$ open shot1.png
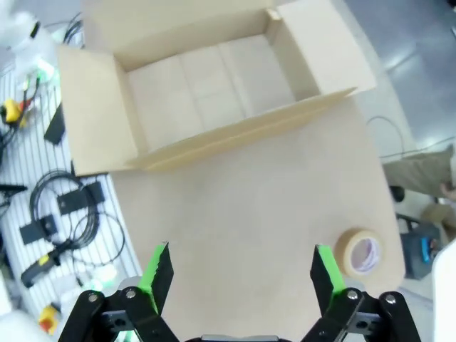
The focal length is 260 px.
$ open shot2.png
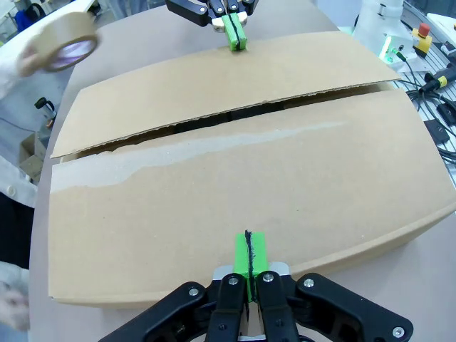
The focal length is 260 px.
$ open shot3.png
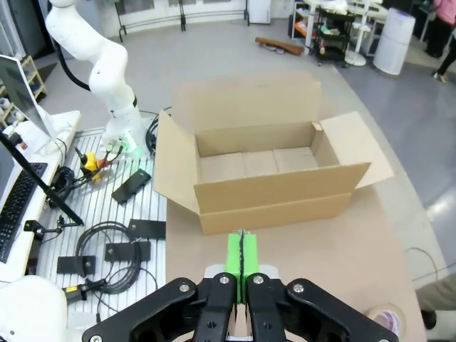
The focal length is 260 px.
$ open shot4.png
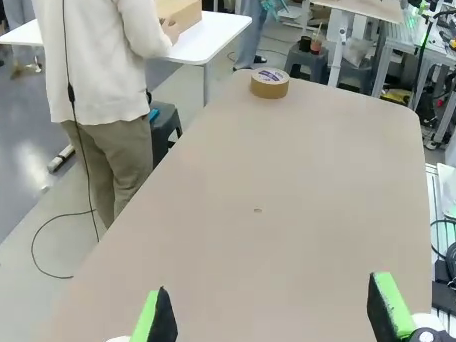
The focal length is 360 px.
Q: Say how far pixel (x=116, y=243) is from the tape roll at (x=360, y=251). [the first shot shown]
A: around 616 mm
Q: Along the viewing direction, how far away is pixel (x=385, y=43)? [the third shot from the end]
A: around 520 mm
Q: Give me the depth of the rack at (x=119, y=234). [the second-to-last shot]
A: around 769 mm
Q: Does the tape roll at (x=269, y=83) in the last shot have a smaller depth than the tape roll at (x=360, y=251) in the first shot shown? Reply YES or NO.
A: NO
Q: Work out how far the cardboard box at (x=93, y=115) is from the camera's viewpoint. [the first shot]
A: around 359 mm
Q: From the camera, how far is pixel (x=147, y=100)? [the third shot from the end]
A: around 229 mm
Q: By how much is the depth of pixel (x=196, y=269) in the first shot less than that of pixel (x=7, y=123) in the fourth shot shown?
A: 1908 mm
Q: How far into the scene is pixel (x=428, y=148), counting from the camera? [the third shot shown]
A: around 1944 mm
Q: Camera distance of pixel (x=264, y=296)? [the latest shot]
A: around 549 mm
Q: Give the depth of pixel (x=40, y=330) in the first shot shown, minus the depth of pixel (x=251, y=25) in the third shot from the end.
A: -188 mm
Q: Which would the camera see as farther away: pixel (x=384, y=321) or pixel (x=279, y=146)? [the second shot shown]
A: pixel (x=279, y=146)
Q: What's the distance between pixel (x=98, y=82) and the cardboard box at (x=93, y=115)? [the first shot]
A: around 73 mm
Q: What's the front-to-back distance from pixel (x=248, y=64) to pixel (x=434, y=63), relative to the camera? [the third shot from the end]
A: around 329 mm
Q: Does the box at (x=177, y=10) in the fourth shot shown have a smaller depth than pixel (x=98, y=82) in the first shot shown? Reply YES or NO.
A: NO
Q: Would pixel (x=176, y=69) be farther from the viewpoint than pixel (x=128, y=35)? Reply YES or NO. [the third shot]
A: NO
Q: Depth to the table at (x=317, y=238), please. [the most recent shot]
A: around 640 mm
